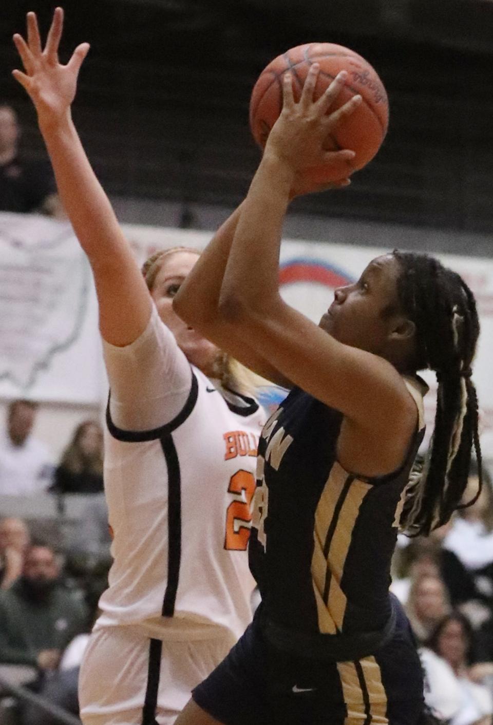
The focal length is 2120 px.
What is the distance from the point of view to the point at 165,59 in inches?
698

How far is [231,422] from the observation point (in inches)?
199

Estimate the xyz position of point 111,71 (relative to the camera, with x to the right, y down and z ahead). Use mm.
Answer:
(-1103, -2384, 17308)

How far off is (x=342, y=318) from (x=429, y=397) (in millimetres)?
9922

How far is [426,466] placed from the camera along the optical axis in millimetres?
4405

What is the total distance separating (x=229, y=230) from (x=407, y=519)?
2.43ft

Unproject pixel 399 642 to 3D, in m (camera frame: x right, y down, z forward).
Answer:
(0.31, 0.57, 4.30)

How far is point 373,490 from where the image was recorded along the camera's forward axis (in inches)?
159

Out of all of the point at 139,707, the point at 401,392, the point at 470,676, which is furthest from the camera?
the point at 470,676

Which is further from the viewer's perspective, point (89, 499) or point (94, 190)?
point (89, 499)

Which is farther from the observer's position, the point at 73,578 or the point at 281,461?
the point at 73,578

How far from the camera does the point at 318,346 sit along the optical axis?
153 inches

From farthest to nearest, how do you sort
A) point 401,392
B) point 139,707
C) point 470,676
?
point 470,676
point 139,707
point 401,392

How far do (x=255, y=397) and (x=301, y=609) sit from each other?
1.41 m

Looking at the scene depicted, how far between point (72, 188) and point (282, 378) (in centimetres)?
77

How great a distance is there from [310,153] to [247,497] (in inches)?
45.2

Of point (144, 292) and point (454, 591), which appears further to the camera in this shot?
point (454, 591)

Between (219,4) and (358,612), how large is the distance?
13832mm

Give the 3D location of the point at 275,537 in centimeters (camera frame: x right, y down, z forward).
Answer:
(6, 35, 419)

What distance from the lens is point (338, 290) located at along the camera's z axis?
14.3 ft

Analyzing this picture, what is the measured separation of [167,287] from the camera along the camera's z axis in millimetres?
5402

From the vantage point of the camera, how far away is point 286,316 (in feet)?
13.0

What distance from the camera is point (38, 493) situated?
13933 mm
